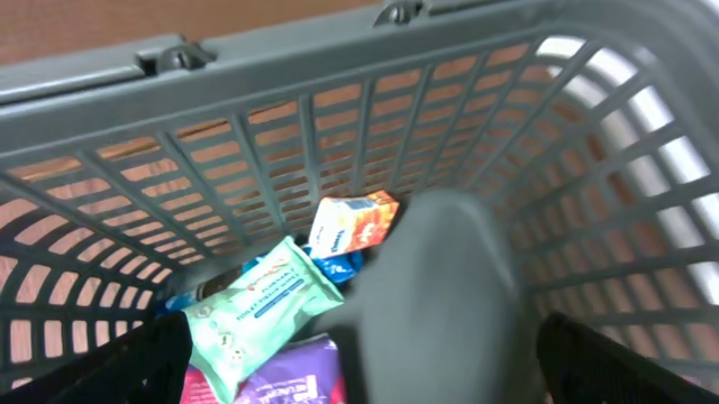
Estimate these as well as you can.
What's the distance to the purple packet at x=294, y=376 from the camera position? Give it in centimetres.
It's roughly 28.5 centimetres from the lens.
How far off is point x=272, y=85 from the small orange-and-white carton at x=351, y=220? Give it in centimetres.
I get 16.3 centimetres.
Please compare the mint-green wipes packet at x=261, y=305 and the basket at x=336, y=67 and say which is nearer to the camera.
The basket is nearer the lens.
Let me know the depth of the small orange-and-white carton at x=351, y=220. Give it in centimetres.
31.4 centimetres.
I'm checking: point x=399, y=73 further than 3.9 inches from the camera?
yes
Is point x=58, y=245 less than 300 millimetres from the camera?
yes
